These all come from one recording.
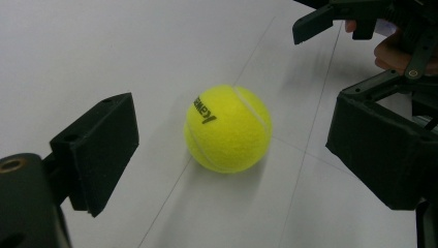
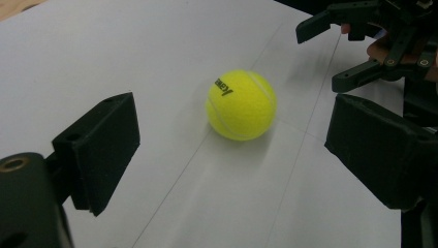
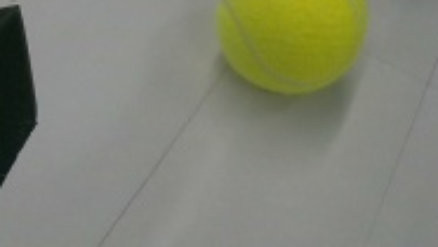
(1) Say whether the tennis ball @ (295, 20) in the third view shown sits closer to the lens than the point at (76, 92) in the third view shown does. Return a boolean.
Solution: true
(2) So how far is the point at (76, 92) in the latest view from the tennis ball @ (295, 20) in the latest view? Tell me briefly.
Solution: 10.4 cm
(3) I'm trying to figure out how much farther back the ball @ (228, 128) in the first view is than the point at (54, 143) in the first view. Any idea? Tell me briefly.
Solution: The ball @ (228, 128) in the first view is farther by 8.2 cm.
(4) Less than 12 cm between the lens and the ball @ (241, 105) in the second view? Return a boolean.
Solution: false
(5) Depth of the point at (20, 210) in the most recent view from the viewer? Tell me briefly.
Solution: About 20.3 cm from the camera.
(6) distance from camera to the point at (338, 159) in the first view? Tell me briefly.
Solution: It's roughly 21.7 cm from the lens.
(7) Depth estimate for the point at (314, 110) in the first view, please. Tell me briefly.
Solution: It's roughly 24.6 cm from the lens.
